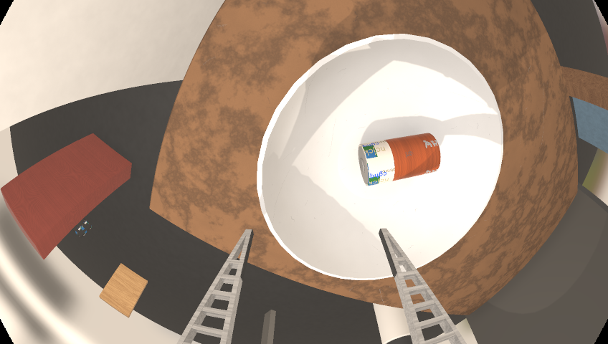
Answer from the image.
Looking at this photo, what's the depth of the bowl seen at (x=369, y=108)? A rough figure will do.
Answer:
6 inches
Need depth of the battery seen at (x=399, y=158) from the camera. A rough figure will do.
Answer:
5 inches
Pick the nearer of point (x=225, y=13) and point (x=182, y=89).
Answer:
point (x=225, y=13)
